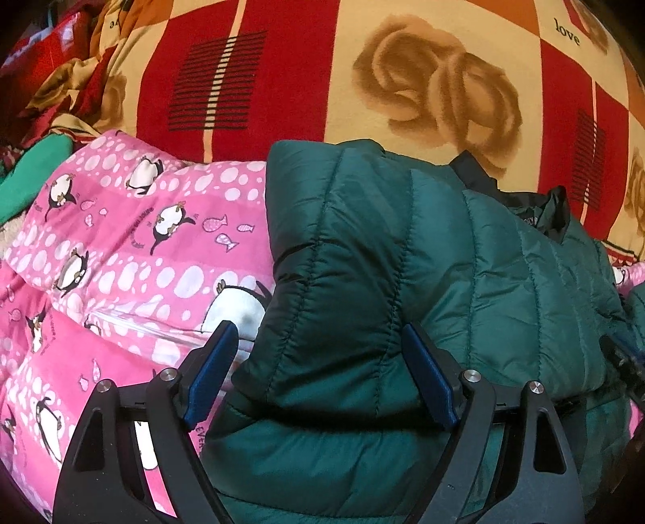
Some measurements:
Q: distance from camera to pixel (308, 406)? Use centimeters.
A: 8.4 centimeters
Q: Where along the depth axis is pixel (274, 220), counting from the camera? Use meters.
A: 0.128 meters
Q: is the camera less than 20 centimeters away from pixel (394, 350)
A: yes
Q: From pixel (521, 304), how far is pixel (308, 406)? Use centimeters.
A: 12.1 centimeters
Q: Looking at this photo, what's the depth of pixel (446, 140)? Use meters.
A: 0.209 meters
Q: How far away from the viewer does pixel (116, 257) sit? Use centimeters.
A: 15.9 centimeters
